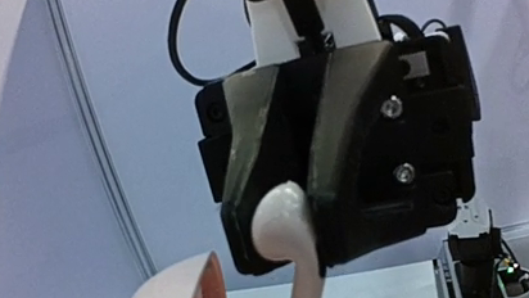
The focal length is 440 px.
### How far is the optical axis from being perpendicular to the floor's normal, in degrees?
10

